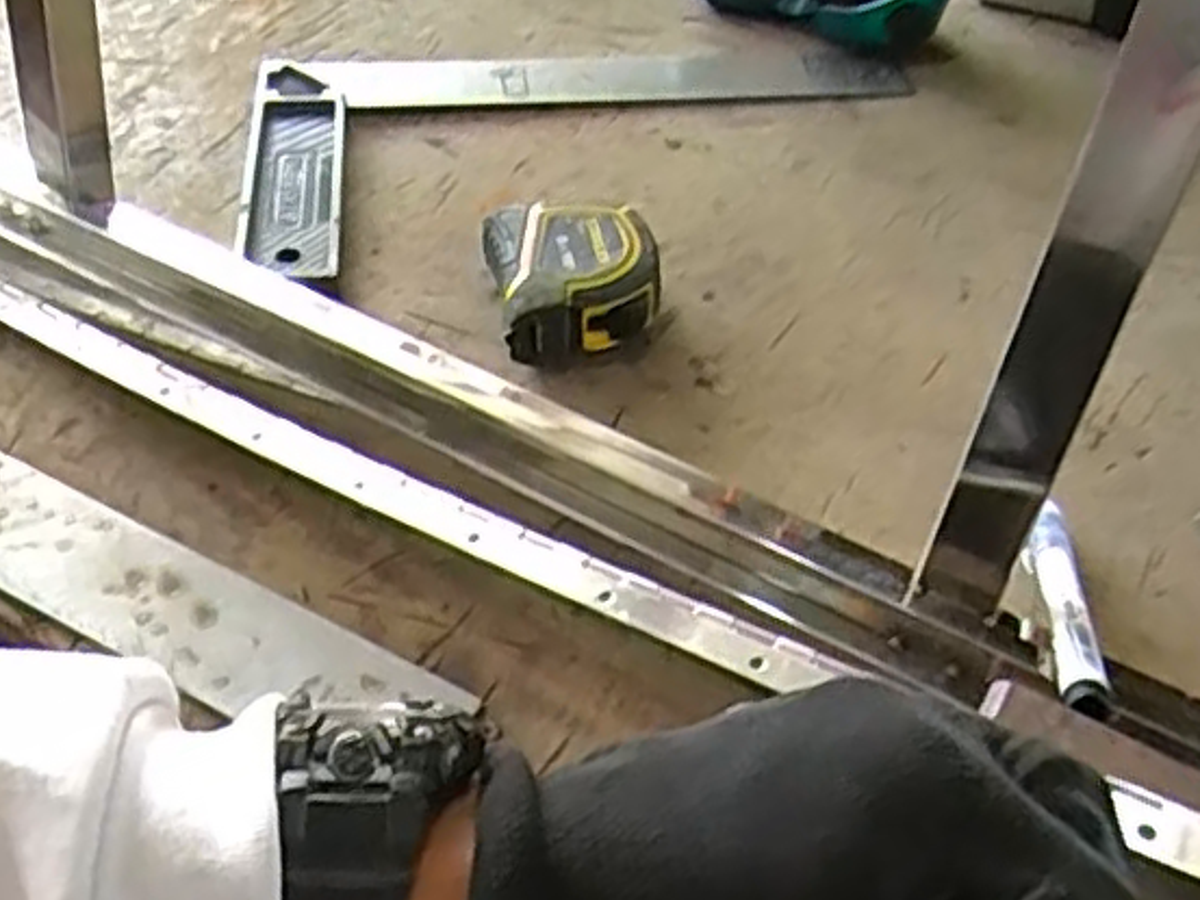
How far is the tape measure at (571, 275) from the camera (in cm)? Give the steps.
Opposite edges: (485, 266), (661, 266)
Actual size ≈ 7.5 cm
Size in the image = 661 − 485 = 176 px
Focal length ≈ 1220 px
Distance from the camera = focal length × actual size ÷ size in the image = 1220 × 7.5 ÷ 176 = 52.0 cm
